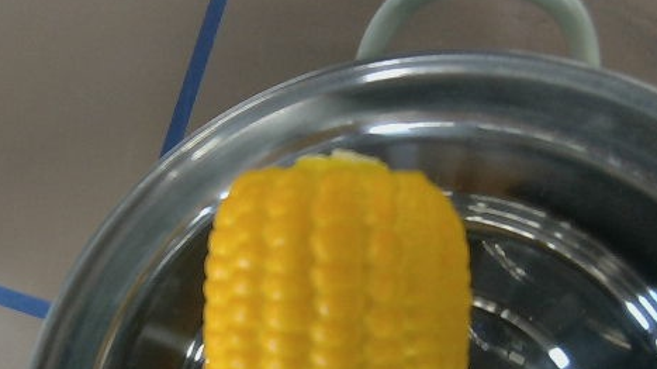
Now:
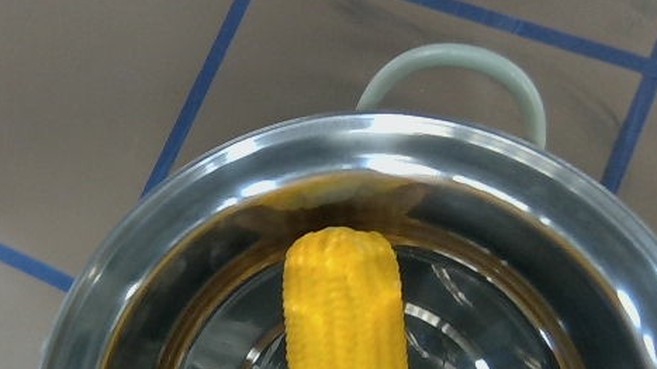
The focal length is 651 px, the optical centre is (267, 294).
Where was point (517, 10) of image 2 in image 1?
out of view
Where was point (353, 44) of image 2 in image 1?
[353, 5]
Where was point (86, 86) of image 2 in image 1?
[69, 103]
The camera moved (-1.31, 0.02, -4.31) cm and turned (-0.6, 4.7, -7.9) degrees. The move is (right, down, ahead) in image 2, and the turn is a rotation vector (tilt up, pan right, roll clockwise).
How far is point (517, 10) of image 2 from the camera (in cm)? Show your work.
In image 1: out of view, so can't triangulate
Depth ≈ 35.4 cm
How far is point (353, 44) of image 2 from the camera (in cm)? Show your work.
In image 1: (353, 5)
Lens distortion: small
With the camera's turn undone = (353, 5) rotated by (0.6, -4.7, 7.9) degrees = (339, 11)
Shift in y = 11 − 44 = -33 px
Pixels from centre = 11 − 294 = -283 px
Depth = (focal length × move down − pixels from centre × move ahead) / shift = (651 × 0.02 − (-283) × (-4.31)) / (-33) = (13.02 − 1219.73) / (-33) = -1206.71 / (-33) = 36.6 cm
